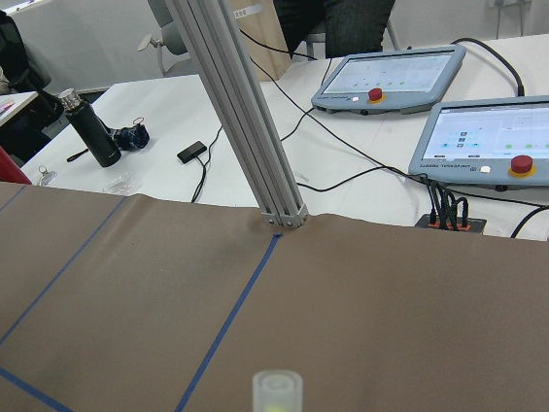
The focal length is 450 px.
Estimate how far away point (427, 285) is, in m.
0.534
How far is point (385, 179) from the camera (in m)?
0.840
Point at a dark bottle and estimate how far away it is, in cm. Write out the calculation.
Position in the image: (81, 116)
Opposite edges: (64, 90), (113, 163)
Size in the image = √((113 - 64)² + (163 - 90)²) = 88 px
Actual size ≈ 23.1 cm
Depth = focal length · actual size / size in the image = 450 · 23.1 / 88 = 118.1 cm
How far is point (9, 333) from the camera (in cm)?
76.9
